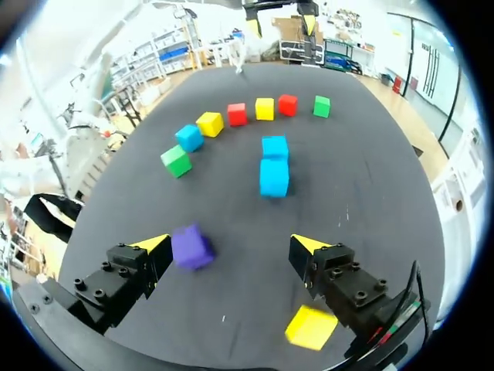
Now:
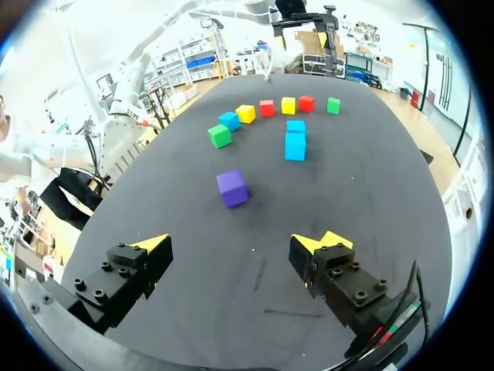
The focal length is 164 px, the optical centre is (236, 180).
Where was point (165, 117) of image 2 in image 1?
[136, 116]
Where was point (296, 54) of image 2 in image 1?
[273, 41]
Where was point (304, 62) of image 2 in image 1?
[281, 49]
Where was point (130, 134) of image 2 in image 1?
[93, 147]
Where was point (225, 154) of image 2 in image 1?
[185, 188]
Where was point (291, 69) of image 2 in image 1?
[267, 56]
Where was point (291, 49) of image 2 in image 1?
[267, 37]
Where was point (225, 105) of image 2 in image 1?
[188, 109]
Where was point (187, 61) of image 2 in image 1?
[160, 53]
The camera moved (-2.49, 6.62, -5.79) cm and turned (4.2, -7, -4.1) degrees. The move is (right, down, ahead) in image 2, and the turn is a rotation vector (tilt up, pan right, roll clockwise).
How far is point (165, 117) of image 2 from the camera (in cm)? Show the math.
Match in image 1: (136, 116)
Lens distortion: too large to triangulate
Depth ≈ 144.7 cm
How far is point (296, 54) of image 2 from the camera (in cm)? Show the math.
Match in image 1: (273, 41)
Lens distortion: too large to triangulate
Depth ≈ 271.1 cm
